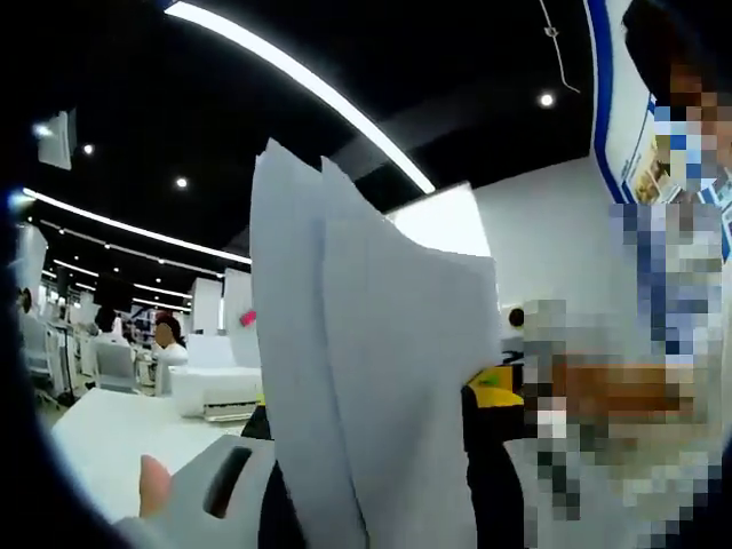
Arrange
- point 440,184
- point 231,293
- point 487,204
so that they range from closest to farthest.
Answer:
point 231,293 < point 487,204 < point 440,184

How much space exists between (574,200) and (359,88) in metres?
2.390

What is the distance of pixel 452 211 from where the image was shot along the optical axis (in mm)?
2858

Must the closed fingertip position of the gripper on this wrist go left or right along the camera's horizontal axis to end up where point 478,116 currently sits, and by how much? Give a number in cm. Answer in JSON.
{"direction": "right", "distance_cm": 99.5}

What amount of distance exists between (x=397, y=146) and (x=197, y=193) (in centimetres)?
268.2

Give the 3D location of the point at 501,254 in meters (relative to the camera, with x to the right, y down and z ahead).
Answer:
(1.233, -0.246, 2.340)

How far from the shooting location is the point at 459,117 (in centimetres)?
203.3

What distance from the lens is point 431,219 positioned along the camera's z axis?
3020 mm

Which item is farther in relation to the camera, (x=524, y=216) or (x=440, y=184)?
(x=440, y=184)

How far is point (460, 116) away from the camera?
2.020 metres

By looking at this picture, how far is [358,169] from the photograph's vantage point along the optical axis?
2705 mm

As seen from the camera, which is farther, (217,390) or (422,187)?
(422,187)

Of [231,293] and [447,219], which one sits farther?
[447,219]

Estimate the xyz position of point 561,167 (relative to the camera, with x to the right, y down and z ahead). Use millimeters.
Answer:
(2008, -1256, 2000)

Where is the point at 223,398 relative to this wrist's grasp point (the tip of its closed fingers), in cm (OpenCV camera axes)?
(-53.9, 35.5, 47.9)

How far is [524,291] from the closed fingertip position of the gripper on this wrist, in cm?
242.4

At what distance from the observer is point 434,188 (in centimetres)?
277.1

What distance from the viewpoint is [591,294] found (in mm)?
1636

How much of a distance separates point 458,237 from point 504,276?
754 millimetres

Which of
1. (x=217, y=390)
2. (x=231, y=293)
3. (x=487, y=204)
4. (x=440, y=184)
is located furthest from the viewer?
(x=440, y=184)

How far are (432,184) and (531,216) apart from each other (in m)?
1.213

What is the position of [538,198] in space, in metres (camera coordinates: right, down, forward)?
(1.683, -0.870, 2.167)

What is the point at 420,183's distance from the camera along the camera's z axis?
265.9 cm

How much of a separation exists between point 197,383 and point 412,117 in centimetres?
260.3

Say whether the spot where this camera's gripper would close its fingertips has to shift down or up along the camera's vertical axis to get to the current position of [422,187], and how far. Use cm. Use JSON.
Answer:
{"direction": "up", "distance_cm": 113.5}

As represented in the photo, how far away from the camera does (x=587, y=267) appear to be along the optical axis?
170.9 cm

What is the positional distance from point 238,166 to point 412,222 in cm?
236.7
